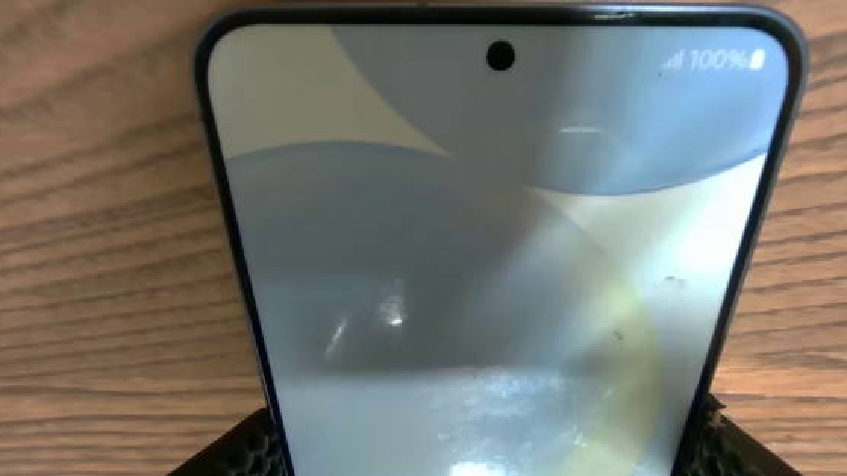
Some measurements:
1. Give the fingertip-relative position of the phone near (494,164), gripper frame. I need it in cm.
right 1, then up 5, then back 1
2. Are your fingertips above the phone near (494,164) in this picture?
no
